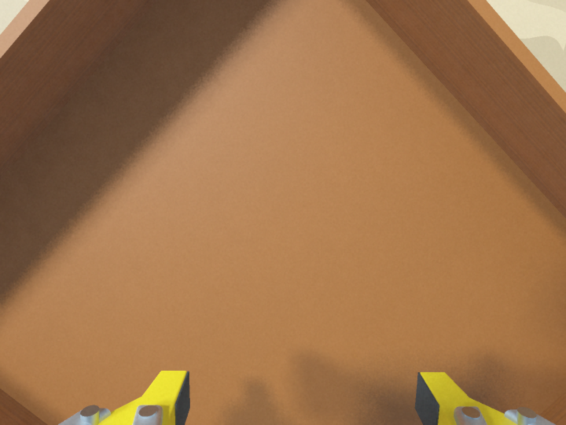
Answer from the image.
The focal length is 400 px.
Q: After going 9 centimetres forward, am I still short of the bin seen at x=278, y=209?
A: no
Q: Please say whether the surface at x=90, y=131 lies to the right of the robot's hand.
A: no
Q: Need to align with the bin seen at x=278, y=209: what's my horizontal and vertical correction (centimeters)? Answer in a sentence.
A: To line the gripper up with the bin seen at x=278, y=209, it should move 1 centimetre left and 5 centimetres up.
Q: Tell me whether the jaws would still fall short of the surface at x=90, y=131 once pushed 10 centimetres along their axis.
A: no
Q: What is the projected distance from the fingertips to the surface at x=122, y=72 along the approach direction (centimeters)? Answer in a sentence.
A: The surface at x=122, y=72 lies ahead of the gripper tips, along the gripper axis, by 6 centimetres.
